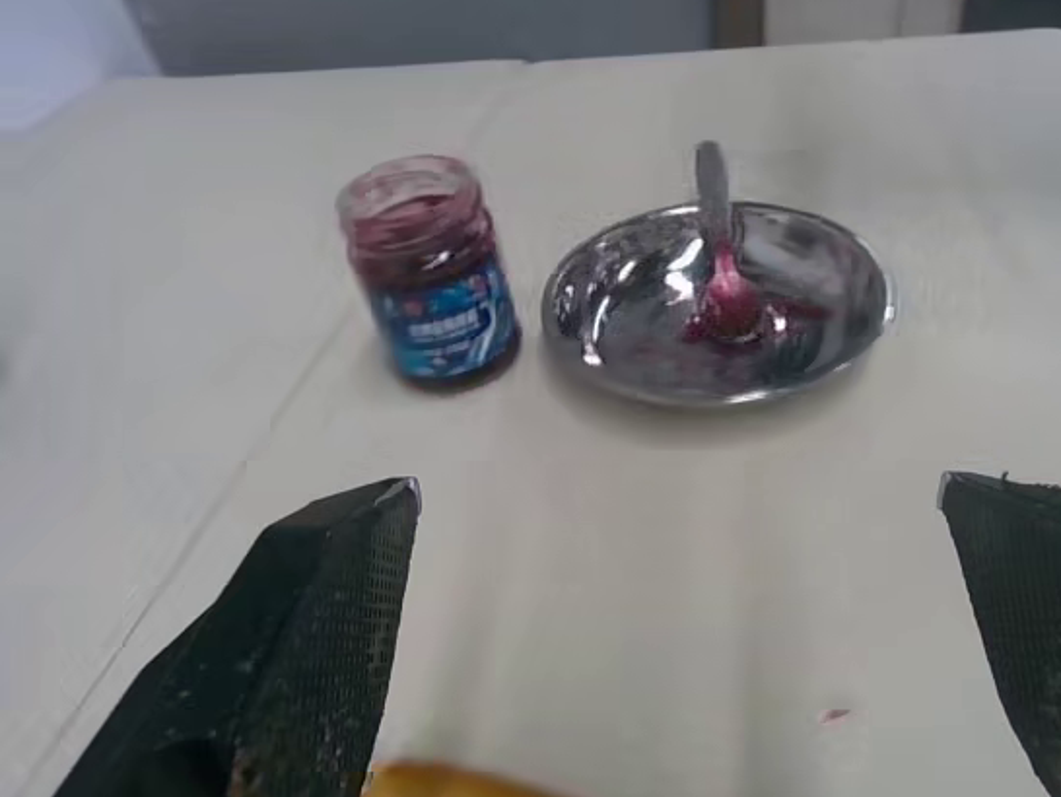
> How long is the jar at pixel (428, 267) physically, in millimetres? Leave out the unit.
88
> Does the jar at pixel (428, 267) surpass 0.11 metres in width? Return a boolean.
false
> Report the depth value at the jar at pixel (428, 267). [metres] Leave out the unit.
0.277
